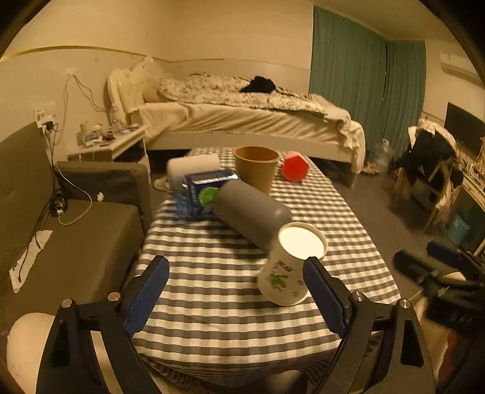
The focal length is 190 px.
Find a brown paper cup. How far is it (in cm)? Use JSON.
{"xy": [256, 163], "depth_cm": 30.7}
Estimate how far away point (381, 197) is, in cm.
144.8
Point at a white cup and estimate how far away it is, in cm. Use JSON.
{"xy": [299, 241], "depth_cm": 17.7}
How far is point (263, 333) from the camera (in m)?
0.166
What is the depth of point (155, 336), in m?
0.150
